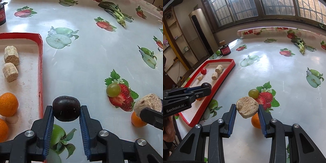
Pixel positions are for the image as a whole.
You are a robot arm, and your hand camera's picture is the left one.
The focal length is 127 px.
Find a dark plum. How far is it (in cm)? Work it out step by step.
Location: (66, 109)
Opposite edges: (52, 108), (80, 108)
Size in pixels = 80 - 52 = 28 px
Physical size ≈ 2.6 cm
Distance from the camera = focal length × physical size / size in pixels = 127 × 2.6 / 28 = 11.8 cm
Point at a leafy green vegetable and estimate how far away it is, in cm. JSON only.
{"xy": [115, 13], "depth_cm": 43.7}
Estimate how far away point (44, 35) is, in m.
0.30
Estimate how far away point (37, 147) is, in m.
0.07
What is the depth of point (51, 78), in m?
0.23
